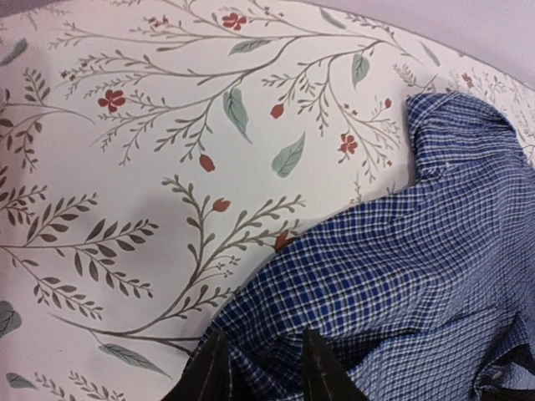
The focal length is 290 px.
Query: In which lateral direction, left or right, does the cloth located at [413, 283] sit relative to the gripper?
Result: right
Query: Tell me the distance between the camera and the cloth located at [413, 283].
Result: 5.5 inches
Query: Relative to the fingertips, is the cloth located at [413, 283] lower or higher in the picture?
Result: higher
